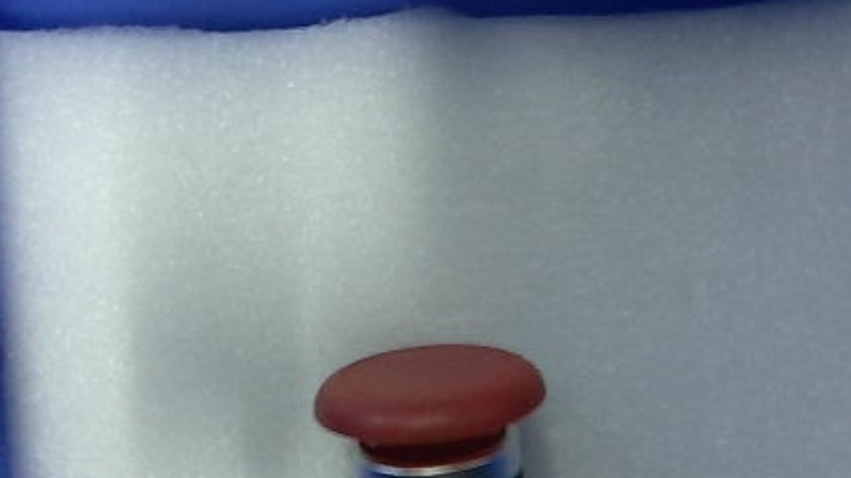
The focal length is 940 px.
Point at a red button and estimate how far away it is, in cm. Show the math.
Location: (414, 404)
Edges: (320, 419), (543, 391)
Size in pixels = sqrt((543 - 320)**2 + (419 - 391)**2) = 225 px
Physical size ~ 3.8 cm
Distance = focal length * physical size / size in pixels = 940 * 3.8 / 225 = 15.9 cm
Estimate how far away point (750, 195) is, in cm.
18.5
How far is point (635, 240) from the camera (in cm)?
18.6
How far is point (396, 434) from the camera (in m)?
0.15
